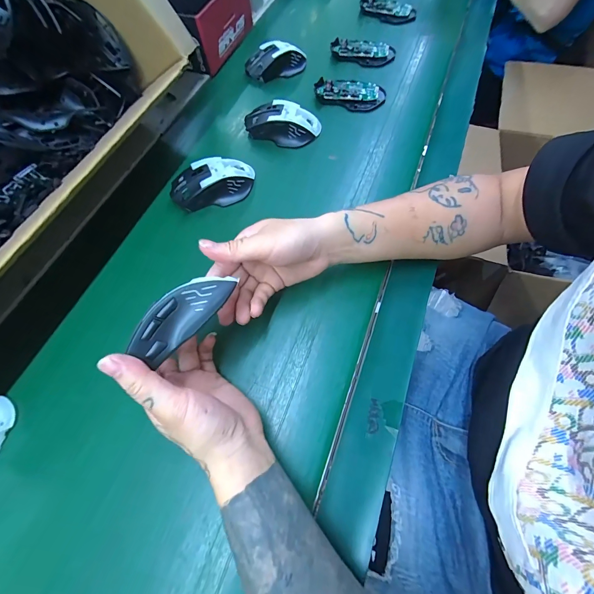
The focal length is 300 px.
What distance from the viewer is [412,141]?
1.479ft

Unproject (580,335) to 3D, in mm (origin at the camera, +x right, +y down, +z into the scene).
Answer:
(214, 28, 230)

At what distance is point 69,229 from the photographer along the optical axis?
1.581 feet

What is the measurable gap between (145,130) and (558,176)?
56.3 centimetres

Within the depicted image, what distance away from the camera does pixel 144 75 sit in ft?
1.31

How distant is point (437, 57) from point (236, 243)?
57.3cm

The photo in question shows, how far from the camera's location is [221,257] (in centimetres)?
26.3

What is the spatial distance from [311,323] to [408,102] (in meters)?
0.41

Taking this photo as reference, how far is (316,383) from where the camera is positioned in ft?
1.05

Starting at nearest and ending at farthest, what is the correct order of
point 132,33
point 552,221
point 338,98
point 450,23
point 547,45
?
point 552,221, point 132,33, point 338,98, point 450,23, point 547,45

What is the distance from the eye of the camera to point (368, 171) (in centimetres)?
42.6

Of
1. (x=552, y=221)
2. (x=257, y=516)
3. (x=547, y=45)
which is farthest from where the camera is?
(x=547, y=45)

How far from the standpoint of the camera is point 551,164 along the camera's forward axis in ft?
0.86

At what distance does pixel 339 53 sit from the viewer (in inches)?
20.77

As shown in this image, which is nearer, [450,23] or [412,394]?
[412,394]

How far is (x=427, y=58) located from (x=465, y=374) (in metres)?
0.55

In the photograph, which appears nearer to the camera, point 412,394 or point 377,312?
point 377,312

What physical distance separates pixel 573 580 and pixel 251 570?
0.19 m

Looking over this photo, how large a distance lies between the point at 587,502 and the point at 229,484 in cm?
24.0

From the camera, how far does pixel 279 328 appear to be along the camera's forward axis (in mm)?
342

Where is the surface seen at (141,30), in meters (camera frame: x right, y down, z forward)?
(-0.190, -0.328, 0.349)

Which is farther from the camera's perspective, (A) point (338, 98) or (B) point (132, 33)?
(A) point (338, 98)

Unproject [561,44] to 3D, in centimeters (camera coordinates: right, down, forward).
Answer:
(64.7, -61.8, 69.3)
